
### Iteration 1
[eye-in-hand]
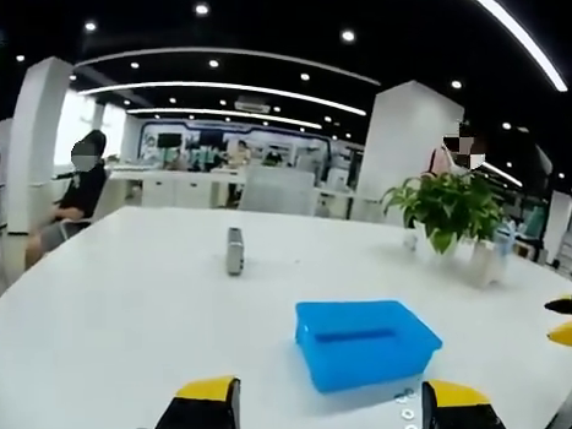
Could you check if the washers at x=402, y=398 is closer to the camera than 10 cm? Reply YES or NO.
NO
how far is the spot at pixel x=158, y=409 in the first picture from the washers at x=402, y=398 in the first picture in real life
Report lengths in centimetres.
In the real scene, the washers at x=402, y=398 in the first picture and the spot at pixel x=158, y=409 in the first picture are separated by 26.8 cm, point to point.
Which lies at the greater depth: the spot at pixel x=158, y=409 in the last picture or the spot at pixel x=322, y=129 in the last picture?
Seen from the camera, of the spot at pixel x=158, y=409 in the last picture and the spot at pixel x=322, y=129 in the last picture the further one is the spot at pixel x=322, y=129 in the last picture.

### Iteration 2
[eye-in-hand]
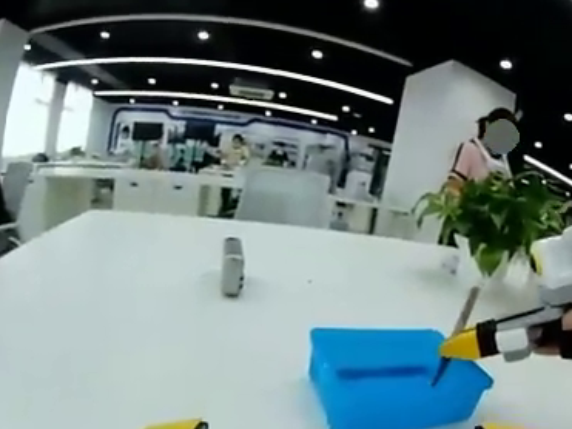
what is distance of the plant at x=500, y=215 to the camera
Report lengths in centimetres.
In camera coordinates, the plant at x=500, y=215 has a depth of 59.9 cm.
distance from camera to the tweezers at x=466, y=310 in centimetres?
The distance from the camera to the tweezers at x=466, y=310 is 28.3 cm.
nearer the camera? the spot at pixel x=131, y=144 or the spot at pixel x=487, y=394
Between the spot at pixel x=131, y=144 and the spot at pixel x=487, y=394, the one closer to the camera is the spot at pixel x=487, y=394.

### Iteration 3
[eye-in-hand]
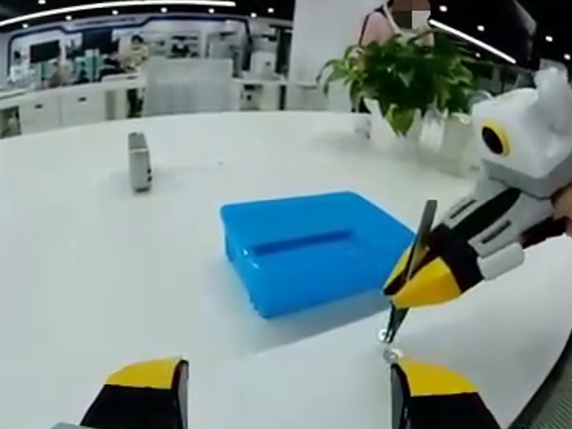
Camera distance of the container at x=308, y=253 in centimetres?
As far as I can tell, the container at x=308, y=253 is 35.4 cm from the camera.
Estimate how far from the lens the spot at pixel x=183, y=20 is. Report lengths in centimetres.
The scene depth at the spot at pixel x=183, y=20 is 423.3 cm.
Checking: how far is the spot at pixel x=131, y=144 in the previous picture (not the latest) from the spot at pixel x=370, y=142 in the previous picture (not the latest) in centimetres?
The spot at pixel x=370, y=142 in the previous picture (not the latest) lies at a distance from the spot at pixel x=131, y=144 in the previous picture (not the latest) of about 403.3 cm.
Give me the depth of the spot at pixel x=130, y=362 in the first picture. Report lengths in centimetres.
The camera is separated from the spot at pixel x=130, y=362 in the first picture by 23.1 cm.
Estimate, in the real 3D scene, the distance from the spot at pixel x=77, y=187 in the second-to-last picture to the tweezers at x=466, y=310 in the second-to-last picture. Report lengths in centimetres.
The straight-line distance between the spot at pixel x=77, y=187 in the second-to-last picture and the tweezers at x=466, y=310 in the second-to-last picture is 331.4 cm.
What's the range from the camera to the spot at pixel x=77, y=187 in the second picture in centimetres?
From the lens, the spot at pixel x=77, y=187 in the second picture is about 270.4 cm away.
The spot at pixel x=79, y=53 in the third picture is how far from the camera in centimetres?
From where the picture was taken, the spot at pixel x=79, y=53 in the third picture is about 382.2 cm away.
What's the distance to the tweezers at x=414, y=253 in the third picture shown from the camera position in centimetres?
The distance from the camera to the tweezers at x=414, y=253 in the third picture shown comes out to 21.8 cm.
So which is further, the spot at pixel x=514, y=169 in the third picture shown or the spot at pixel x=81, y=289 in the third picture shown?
Between the spot at pixel x=514, y=169 in the third picture shown and the spot at pixel x=81, y=289 in the third picture shown, the more distant from the lens is the spot at pixel x=81, y=289 in the third picture shown.
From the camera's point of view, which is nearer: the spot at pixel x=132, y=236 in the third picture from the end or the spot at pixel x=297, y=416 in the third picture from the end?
For the spot at pixel x=132, y=236 in the third picture from the end versus the spot at pixel x=297, y=416 in the third picture from the end, closer to the camera is the spot at pixel x=297, y=416 in the third picture from the end.
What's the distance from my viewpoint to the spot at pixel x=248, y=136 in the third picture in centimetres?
The estimated depth of the spot at pixel x=248, y=136 in the third picture from the camera is 81.9 cm.
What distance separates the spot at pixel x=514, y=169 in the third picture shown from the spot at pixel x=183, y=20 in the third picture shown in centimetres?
The vector from the spot at pixel x=514, y=169 in the third picture shown to the spot at pixel x=183, y=20 in the third picture shown has a length of 533.1 cm.
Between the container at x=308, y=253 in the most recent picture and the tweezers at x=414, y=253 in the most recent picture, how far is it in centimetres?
A straight line from the tweezers at x=414, y=253 in the most recent picture to the container at x=308, y=253 in the most recent picture would be 15.2 cm long.
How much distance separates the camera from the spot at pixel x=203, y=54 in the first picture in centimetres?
The photo places the spot at pixel x=203, y=54 in the first picture at a depth of 332.6 cm.
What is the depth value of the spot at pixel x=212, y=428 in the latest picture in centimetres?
From where the picture was taken, the spot at pixel x=212, y=428 in the latest picture is about 16.9 cm away.
